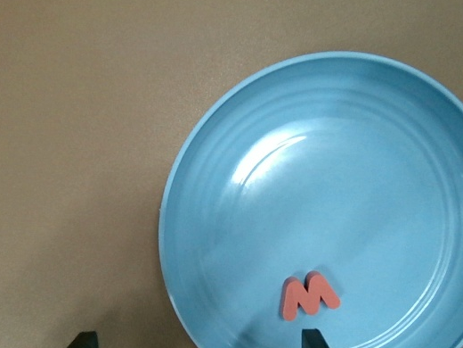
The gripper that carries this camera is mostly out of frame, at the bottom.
From fingertips to the round shallow blue plate seen at 339,165, what's the distance (mm)? Leave out the unit. Answer: 126
Find the left/right offset of the red m-shaped letter seen at 296,296 relative to the tips of the gripper. In mm, please. Leave out the unit. Positive means right. Answer: 54
How deep is the red m-shaped letter seen at 296,296 relative to the fingertips, in the gripper's pointing direction (mm)? Leave out the unit. Answer: 41
